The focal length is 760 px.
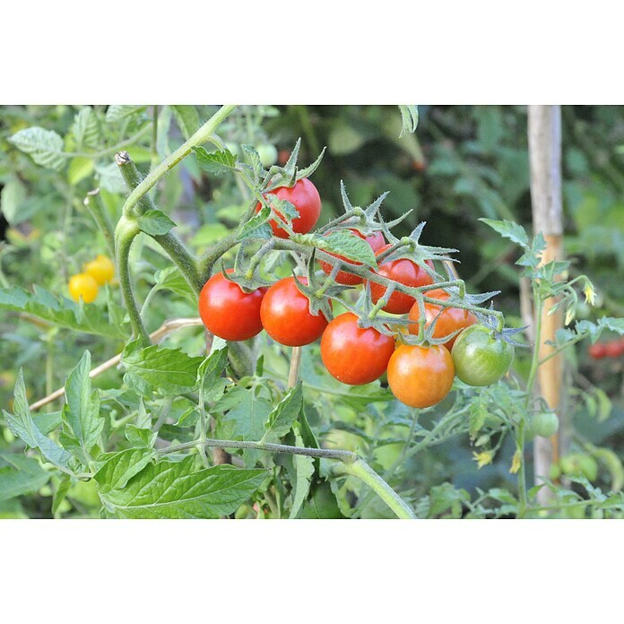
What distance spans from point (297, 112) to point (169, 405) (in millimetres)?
1606

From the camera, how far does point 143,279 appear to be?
3.95 ft

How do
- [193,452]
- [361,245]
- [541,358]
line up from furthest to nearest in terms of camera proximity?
[541,358]
[193,452]
[361,245]

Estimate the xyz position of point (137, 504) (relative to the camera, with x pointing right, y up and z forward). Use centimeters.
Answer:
(-10, -11, 42)

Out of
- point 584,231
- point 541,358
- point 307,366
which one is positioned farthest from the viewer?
point 584,231

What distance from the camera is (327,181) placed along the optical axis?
209 cm

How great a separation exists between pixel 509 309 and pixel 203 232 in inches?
53.0

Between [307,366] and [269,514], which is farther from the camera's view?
[307,366]

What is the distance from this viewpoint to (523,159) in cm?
217

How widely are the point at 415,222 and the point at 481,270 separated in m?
0.25

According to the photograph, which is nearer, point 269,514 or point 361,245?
point 361,245

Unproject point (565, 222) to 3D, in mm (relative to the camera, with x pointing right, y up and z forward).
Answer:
(781, 275, 2355)

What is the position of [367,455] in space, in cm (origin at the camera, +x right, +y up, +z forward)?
(5, -12, 63)

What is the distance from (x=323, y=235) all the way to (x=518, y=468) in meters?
0.36

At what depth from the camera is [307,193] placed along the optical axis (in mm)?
455

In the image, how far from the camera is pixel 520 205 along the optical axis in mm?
2281

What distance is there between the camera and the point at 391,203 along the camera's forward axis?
2.08 meters

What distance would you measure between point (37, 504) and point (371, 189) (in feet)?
3.94

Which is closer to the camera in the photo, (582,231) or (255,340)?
(255,340)

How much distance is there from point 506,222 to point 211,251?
0.22 m

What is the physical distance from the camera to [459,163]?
2.08 metres

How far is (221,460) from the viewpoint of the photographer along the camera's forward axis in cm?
53

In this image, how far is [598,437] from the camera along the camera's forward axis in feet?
6.03
